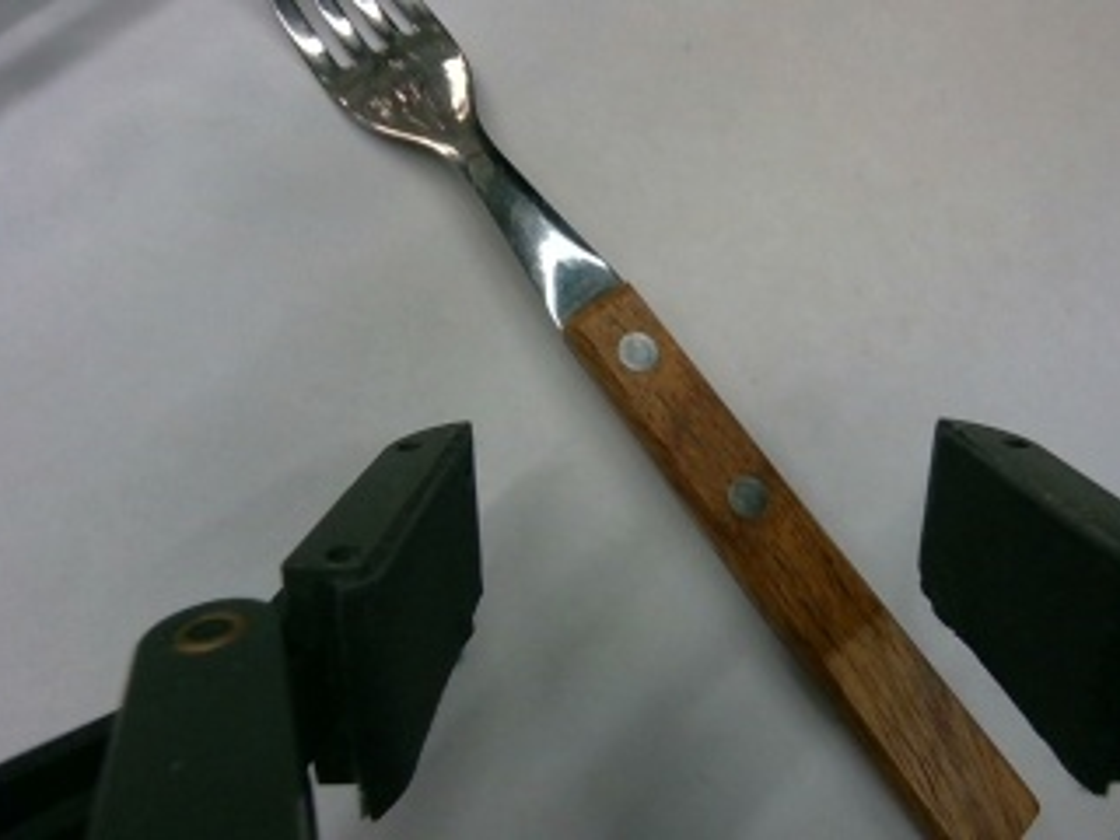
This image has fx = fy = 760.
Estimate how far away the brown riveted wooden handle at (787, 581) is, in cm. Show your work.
Physical span: about 1.4 cm
Endpoints: (757, 606), (834, 546)
Span in pixels = sqrt((834 - 757)^2 + (606 - 546)^2) = 98 px
Distance = focal length * physical span / span in pixels = 760 * 1.4 / 98 = 10.9 cm
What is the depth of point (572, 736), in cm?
11.1
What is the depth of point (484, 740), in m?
0.110
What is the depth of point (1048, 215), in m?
0.140
